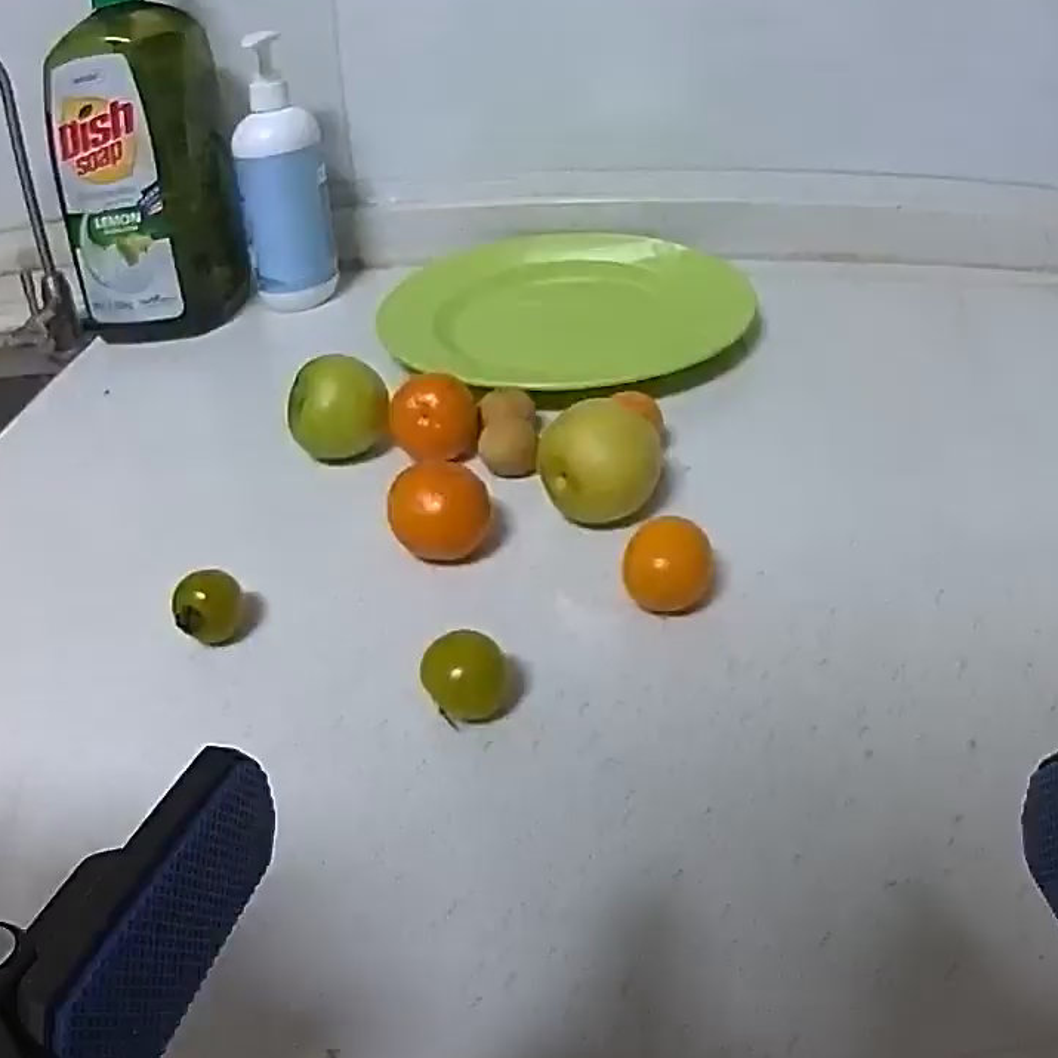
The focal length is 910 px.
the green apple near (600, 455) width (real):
50 mm
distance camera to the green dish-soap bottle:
446 mm
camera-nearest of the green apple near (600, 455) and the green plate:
the green apple
